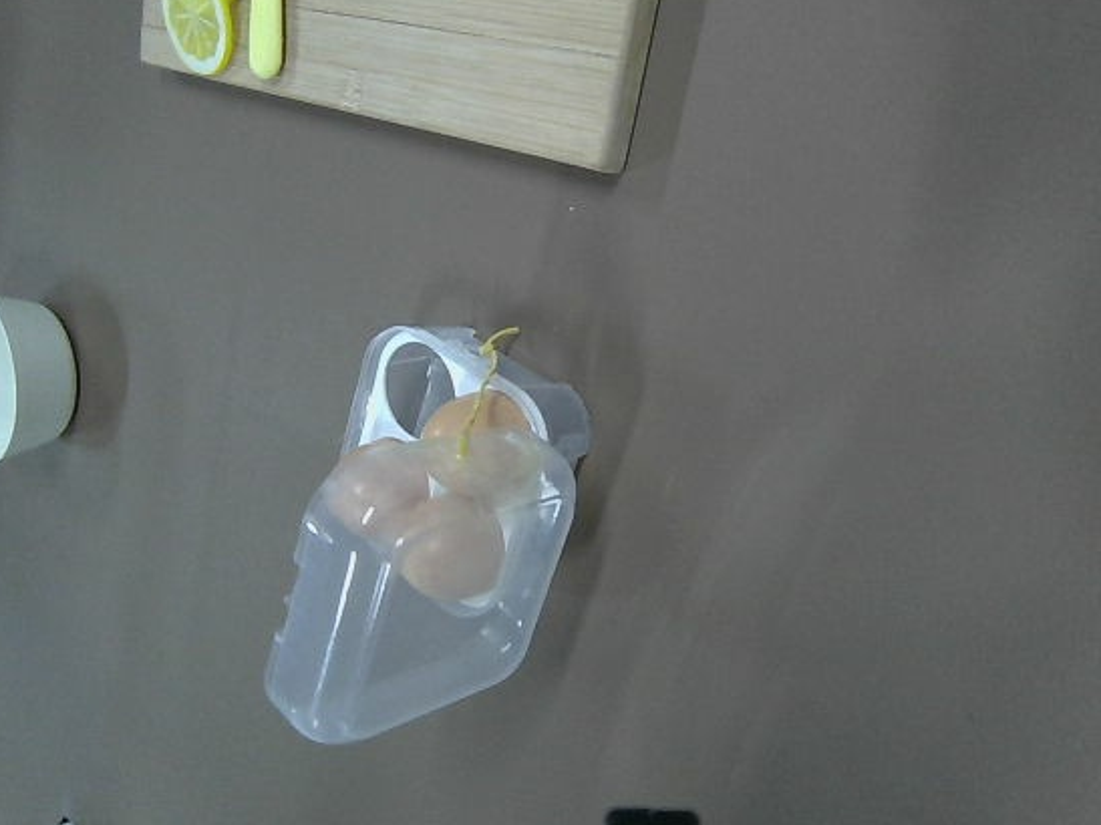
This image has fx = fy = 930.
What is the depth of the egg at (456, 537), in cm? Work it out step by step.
Physical span ~ 3.3 cm
Opposite edges: (441, 598), (466, 498)
Span in the image = sqrt((466 - 441)**2 + (598 - 498)**2) = 103 px
Distance from the camera = focal length * physical span / span in the image = 930 * 3.3 / 103 = 29.8 cm
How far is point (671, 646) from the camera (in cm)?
36.9
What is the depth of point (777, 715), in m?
0.34
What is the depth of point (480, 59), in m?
0.38
